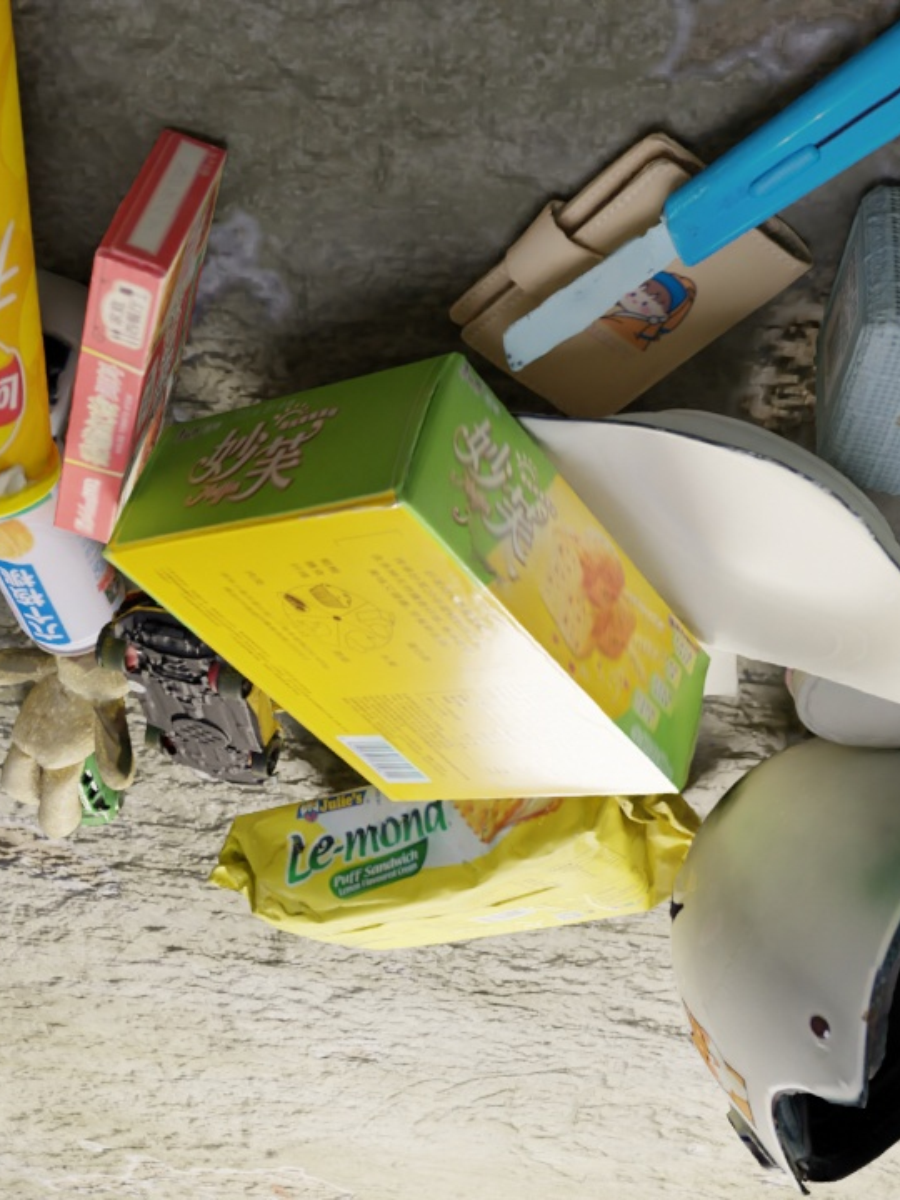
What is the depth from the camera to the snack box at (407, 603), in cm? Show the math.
Edges: (230, 412), (674, 791)
True size across the line of sight ≈ 23.8 cm
Size in the image = sqrt((674 - 230)^2 + (791 - 412)^2) = 584 px
Focal length ≈ 1530 px
Depth = focal length * true size / size in the image = 1530 * 23.8 / 584 = 62.4 cm
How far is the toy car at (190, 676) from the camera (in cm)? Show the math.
Edges: (102, 630), (271, 776)
True size across the line of sight ≈ 10.6 cm
Size in the image = sqrt((271 - 102)^2 + (776 - 630)^2) = 223 px
Depth = focal length * true size / size in the image = 1530 * 10.6 / 223 = 72.7 cm
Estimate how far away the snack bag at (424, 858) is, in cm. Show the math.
Edges: (215, 864), (676, 877)
True size across the line of sight ≈ 25.4 cm
Size in the image = sqrt((676 - 215)^2 + (877 - 864)^2) = 461 px
Depth = focal length * true size / size in the image = 1530 * 25.4 / 461 = 84.3 cm
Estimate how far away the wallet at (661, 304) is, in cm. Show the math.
Edges: (534, 393), (778, 216)
True size across the line of sight ≈ 11.2 cm
Size in the image = sqrt((778 - 534)^2 + (393 - 216)^2) = 301 px
Depth = focal length * true size / size in the image = 1530 * 11.2 / 301 = 56.9 cm
